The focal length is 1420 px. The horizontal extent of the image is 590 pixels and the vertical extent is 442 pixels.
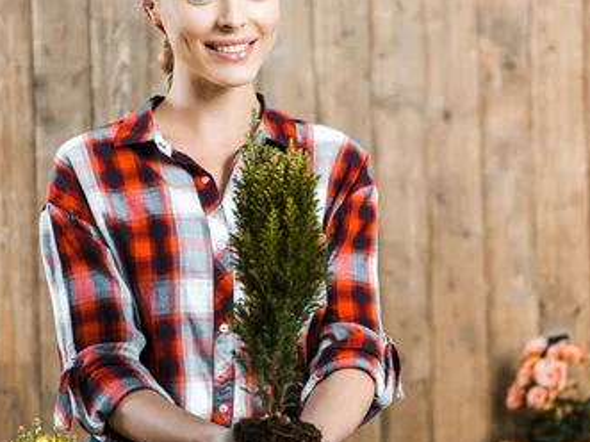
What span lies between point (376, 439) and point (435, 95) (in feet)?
3.04

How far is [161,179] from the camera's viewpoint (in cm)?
146

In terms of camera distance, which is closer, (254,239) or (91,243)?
(254,239)

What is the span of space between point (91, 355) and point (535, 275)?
2613 mm

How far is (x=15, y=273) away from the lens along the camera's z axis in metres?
3.60

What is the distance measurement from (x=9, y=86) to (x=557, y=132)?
1.46m

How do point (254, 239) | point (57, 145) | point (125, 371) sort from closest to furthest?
point (254, 239) → point (125, 371) → point (57, 145)

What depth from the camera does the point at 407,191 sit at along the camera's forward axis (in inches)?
148

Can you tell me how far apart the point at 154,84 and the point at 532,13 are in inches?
41.4

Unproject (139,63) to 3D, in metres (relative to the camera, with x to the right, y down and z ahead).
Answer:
(-0.39, -0.40, 3.64)

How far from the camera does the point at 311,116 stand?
12.3ft

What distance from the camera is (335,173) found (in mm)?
1497

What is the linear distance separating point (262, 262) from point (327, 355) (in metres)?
0.28

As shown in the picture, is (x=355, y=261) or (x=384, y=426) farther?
(x=384, y=426)

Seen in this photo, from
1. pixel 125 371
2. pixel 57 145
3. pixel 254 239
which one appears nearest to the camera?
pixel 254 239

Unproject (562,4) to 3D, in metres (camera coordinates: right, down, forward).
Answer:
(0.74, -0.60, 3.88)

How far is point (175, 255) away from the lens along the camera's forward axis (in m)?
1.43

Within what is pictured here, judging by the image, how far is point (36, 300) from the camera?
3605mm

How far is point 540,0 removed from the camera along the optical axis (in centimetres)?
387

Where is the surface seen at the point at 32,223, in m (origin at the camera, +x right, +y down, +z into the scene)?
(-0.66, 0.01, 3.60)

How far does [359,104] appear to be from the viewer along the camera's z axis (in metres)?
3.75

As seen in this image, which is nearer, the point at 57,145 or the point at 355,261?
the point at 355,261

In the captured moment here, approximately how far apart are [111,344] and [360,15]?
8.10ft
